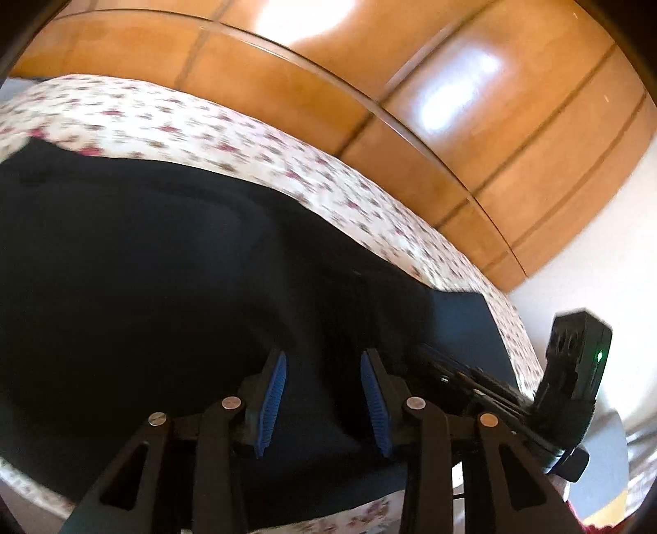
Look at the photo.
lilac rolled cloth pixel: no lilac rolled cloth in this image
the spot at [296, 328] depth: 15.9 centimeters
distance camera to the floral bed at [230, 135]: 30.0 centimeters
